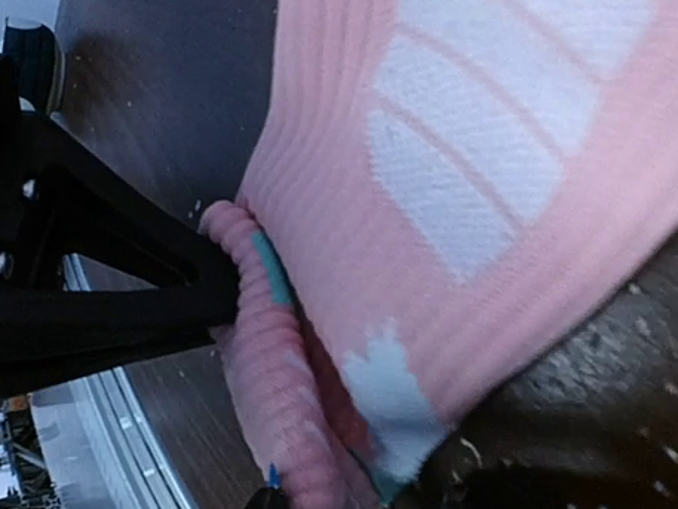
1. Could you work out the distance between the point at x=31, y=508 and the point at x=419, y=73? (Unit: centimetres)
283.2 cm
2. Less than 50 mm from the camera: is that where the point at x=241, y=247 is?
Nope
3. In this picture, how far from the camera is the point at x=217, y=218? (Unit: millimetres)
137 mm
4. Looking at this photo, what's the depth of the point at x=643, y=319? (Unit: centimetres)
6.6 cm
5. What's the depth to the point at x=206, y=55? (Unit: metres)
0.167 m
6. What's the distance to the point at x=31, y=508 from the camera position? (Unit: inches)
79.6 in
